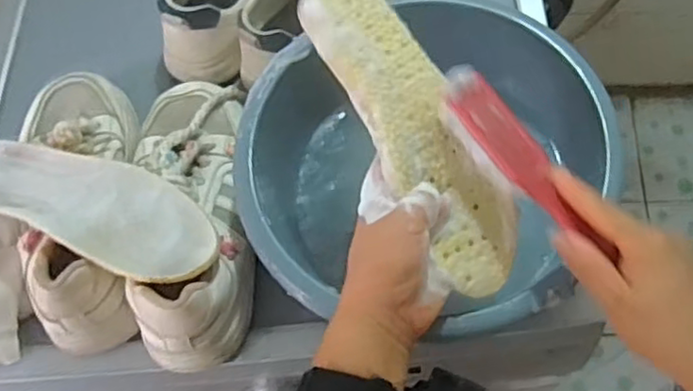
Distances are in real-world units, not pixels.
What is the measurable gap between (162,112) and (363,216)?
27.9 cm

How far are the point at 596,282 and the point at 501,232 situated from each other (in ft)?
0.27

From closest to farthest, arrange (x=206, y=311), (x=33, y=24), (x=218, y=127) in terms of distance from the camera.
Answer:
(x=206, y=311) < (x=218, y=127) < (x=33, y=24)

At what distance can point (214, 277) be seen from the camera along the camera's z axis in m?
0.52

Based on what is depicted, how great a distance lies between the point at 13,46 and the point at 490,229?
56.6 centimetres

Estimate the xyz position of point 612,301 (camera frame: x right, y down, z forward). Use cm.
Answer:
(15.8, 6.2, 37.0)

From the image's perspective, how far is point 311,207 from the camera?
589mm

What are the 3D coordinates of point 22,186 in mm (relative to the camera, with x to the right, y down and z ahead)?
(-259, -9, 577)

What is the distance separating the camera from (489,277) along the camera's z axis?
1.431 ft

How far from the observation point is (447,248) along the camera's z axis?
43.7cm

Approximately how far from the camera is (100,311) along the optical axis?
0.55 metres

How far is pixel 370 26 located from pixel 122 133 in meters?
0.28

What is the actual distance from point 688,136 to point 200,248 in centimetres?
140.0

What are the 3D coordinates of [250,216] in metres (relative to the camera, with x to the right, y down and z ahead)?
(-0.067, 0.014, 0.493)

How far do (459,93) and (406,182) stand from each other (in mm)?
69

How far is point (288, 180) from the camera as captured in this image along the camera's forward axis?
1.916 feet

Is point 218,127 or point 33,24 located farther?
point 33,24

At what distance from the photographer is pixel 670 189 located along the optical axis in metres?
1.47

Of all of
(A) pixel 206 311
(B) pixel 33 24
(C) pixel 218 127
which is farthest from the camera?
(B) pixel 33 24

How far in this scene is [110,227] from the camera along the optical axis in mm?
536

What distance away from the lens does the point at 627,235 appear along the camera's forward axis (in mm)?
370
